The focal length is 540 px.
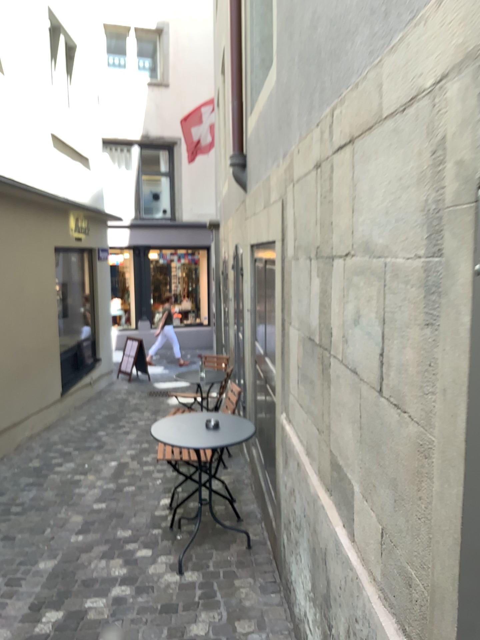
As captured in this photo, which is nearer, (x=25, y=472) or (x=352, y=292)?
(x=352, y=292)

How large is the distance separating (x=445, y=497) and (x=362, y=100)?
0.91 m

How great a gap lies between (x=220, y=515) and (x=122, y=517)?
2.22 ft

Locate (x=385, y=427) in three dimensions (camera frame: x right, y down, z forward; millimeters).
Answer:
(315, 239, 1171)

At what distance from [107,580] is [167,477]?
5.38 feet

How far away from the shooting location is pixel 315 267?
184cm

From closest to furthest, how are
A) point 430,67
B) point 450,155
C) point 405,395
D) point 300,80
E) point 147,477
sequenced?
point 450,155
point 430,67
point 405,395
point 300,80
point 147,477

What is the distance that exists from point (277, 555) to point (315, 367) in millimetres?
1285

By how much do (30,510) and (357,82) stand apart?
144 inches

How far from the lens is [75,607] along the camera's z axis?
2.59 m

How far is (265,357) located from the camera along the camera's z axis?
3.72 metres

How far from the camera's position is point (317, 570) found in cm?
177

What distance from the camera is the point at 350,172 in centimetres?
140

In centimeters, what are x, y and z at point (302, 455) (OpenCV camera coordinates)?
(24, 54, 211)

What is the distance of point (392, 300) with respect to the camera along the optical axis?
1115 millimetres

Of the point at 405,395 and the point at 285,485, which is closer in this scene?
the point at 405,395

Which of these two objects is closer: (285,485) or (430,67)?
(430,67)

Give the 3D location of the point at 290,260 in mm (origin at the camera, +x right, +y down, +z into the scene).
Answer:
(214, -253, 2334)

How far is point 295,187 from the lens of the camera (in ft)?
7.17

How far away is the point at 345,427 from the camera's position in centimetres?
151

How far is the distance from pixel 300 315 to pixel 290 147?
720 millimetres

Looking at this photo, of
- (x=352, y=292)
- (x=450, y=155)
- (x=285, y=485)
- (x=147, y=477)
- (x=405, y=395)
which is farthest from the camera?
(x=147, y=477)

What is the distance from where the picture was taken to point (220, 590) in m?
2.66
